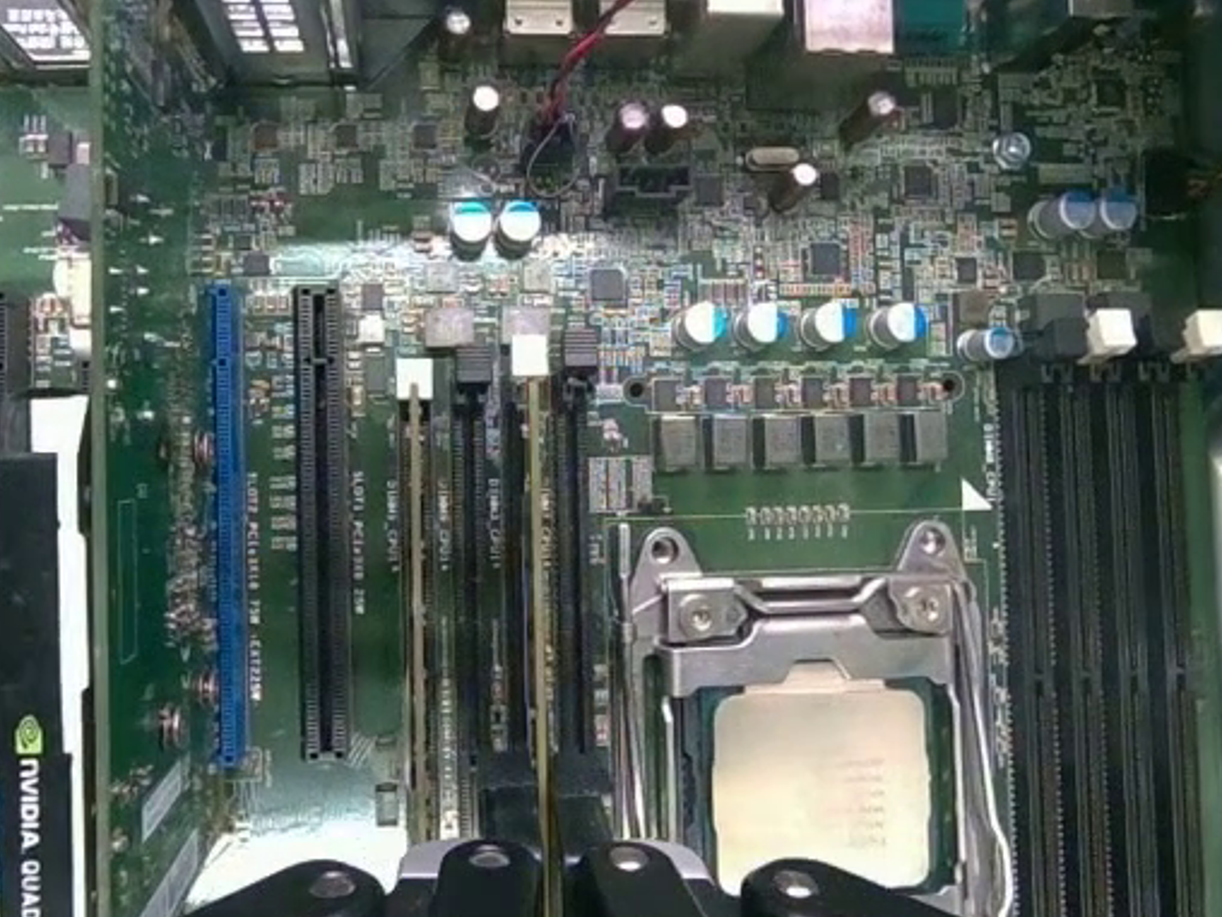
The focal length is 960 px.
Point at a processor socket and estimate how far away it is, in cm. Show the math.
Pixel: (819, 783)
Endpoints: (714, 780), (930, 771)
Apparent size = √((930 − 714)² + (780 − 771)²) = 216 px
Real size ≈ 4.3 cm
Distance from the camera = focal length × real size / apparent size = 960 × 4.3 / 216 = 19.1 cm
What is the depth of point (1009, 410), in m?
0.196
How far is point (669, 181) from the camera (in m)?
0.187
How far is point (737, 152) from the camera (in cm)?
19.6
